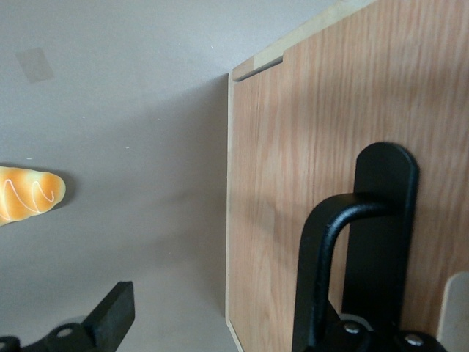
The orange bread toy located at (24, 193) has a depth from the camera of 0.27 meters.
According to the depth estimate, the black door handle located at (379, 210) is 0.11 meters from the camera.
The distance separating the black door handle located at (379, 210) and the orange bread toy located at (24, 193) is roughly 0.31 meters.
